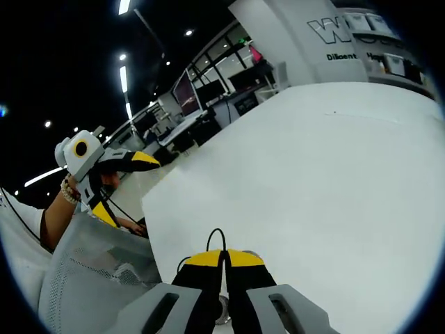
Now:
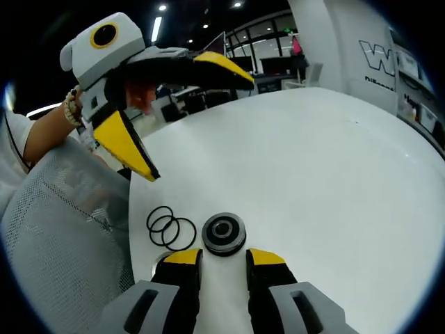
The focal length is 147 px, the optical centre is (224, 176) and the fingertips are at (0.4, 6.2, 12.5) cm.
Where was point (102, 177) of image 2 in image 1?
[121, 242]
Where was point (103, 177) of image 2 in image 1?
[122, 242]
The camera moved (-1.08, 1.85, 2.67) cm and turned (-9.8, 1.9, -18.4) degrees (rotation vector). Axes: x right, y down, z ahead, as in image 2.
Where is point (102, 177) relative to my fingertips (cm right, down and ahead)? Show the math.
Match in image 1: (121, 242)
Lens distortion: too large to triangulate
Depth by eye ≈ 21.5 cm
Right of the camera ≈ -23.9 cm
Down from the camera ≈ 0.3 cm
From the fingertips = (right, down, depth) - fingertips = (-23.9, 0.3, 21.5) - (0.4, 6.2, 12.5) = (-24.3, -5.9, 9.0) cm
Between the fingers? no
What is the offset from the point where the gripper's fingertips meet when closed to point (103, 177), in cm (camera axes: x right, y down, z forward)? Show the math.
Match in image 1: (122, 242)
Lens distortion: too large to triangulate
Depth by eye ≈ 21.9 cm
Right of the camera ≈ -23.8 cm
Down from the camera ≈ 0.3 cm
From the fingertips = (right, down, depth) - fingertips = (-23.8, 0.3, 21.9) - (0.4, 6.2, 12.5) = (-24.2, -5.9, 9.4) cm
Between the fingers? no
